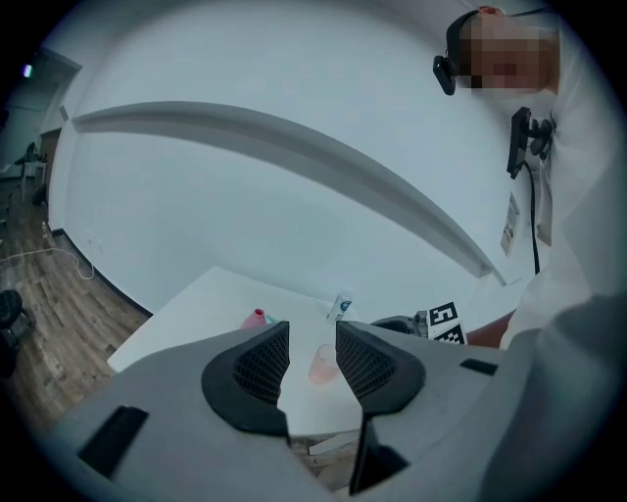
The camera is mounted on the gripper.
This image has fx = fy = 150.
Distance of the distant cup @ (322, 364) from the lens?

31.9 centimetres from the camera.

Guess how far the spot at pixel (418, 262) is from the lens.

Estimated at 84.6 centimetres.

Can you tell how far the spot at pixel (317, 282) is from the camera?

About 79.0 centimetres.

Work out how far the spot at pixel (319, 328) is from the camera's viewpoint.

I'd estimate 55.2 centimetres.

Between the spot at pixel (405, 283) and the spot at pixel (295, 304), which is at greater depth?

The spot at pixel (405, 283), by depth.

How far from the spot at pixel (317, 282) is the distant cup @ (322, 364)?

Close to 48.4 centimetres.

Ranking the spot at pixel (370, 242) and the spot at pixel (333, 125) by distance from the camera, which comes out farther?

It would be the spot at pixel (370, 242).

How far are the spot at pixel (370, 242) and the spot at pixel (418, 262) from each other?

Just about 39.2 centimetres.

